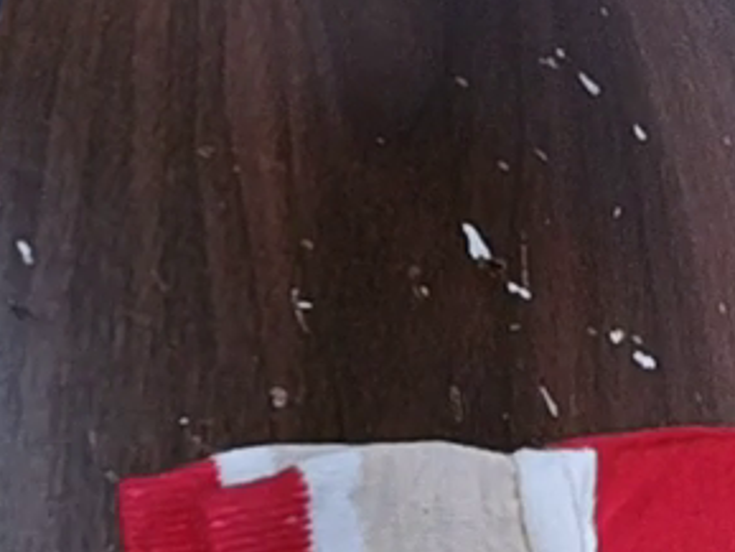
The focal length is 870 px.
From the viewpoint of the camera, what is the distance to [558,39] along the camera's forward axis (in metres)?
0.19

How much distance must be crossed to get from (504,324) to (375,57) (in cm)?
6.1

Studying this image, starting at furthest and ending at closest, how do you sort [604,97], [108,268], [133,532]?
[604,97]
[108,268]
[133,532]

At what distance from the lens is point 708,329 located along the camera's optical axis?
16.4 centimetres

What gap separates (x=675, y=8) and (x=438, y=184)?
10.5 cm

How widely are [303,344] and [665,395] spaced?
0.225 ft

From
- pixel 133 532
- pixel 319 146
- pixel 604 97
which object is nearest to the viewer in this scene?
pixel 133 532

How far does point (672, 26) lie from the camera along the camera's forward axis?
21.2 cm

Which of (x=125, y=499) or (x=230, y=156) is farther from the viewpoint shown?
(x=230, y=156)

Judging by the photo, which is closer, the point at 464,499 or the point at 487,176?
the point at 464,499

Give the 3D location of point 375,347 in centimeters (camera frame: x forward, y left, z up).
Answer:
(13.9, -0.1, -1.1)

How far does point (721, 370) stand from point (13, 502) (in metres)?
0.13

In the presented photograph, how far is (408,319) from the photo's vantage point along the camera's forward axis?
0.14 meters

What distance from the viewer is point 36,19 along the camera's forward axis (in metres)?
0.15

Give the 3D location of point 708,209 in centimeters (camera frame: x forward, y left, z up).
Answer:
(18.1, -7.5, 1.5)

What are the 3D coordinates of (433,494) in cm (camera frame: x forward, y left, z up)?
(11.8, -1.0, -3.0)

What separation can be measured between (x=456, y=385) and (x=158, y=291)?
0.05 meters

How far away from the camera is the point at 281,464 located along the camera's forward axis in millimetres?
117

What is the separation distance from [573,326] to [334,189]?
5.0 cm

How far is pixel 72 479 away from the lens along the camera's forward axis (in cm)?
11.4

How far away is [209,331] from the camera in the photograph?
13.2 cm

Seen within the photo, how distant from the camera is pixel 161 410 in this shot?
12.3 cm

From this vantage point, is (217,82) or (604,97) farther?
(604,97)
